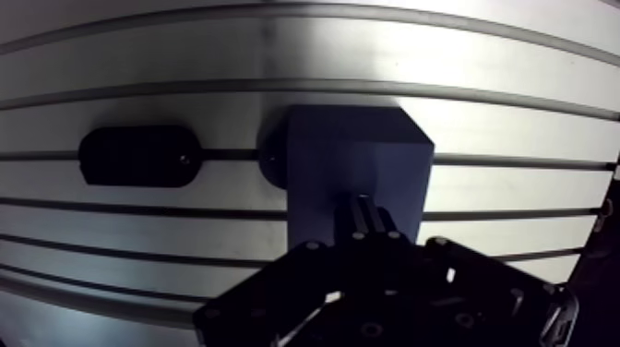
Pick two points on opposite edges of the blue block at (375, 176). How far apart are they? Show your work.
True span ~ 7.3 cm
Endpoints: (288, 176), (428, 176)
Apparent span = 428 - 288 = 140 px
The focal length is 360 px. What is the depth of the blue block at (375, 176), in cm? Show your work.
Distance from the camera = focal length * true span / apparent span = 360 * 7.3 / 140 = 18.8 cm
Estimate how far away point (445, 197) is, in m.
0.260
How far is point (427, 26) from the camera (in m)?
0.204
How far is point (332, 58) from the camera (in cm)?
21.6
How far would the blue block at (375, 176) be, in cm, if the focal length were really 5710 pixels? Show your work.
Distance from the camera = focal length * true span / apparent span = 5710 * 7.3 / 140 = 297.7 cm
